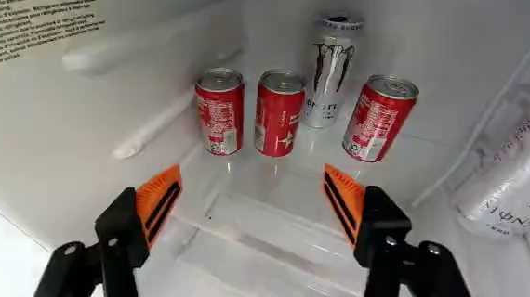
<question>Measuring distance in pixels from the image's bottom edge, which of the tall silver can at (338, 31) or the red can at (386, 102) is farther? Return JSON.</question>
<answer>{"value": "the tall silver can"}</answer>
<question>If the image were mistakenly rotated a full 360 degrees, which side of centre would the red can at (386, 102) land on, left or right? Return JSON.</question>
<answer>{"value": "right"}</answer>
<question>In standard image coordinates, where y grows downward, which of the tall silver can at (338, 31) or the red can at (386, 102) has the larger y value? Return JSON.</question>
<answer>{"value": "the red can"}</answer>
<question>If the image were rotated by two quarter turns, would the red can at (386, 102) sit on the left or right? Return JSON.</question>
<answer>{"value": "left"}</answer>
